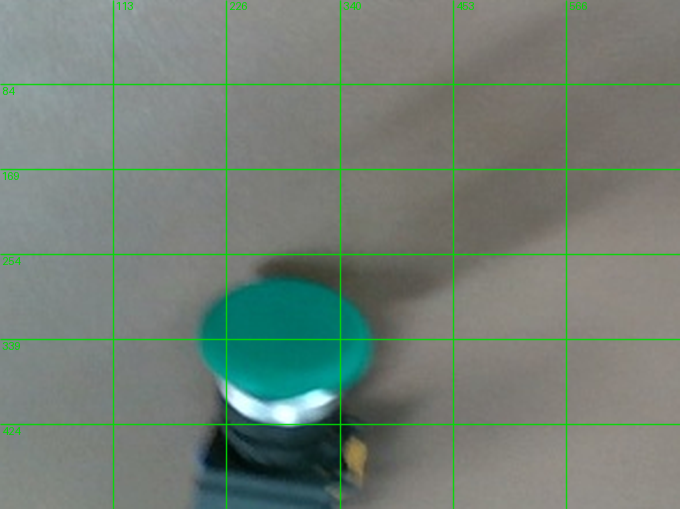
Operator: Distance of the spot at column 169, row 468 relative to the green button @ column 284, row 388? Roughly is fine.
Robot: 0.08 m.
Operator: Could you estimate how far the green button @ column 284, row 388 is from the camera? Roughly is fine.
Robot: 0.20 m.
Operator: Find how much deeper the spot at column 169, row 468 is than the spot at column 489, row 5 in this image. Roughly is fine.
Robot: 0.08 m.
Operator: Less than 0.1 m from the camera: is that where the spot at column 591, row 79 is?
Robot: No.
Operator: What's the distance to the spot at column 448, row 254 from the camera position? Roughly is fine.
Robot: 0.21 m.
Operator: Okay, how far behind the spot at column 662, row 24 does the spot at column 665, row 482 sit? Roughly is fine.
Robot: 0.06 m.
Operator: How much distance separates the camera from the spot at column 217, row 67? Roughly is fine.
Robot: 0.20 m.
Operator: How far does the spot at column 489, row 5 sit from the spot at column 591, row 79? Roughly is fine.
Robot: 0.03 m.
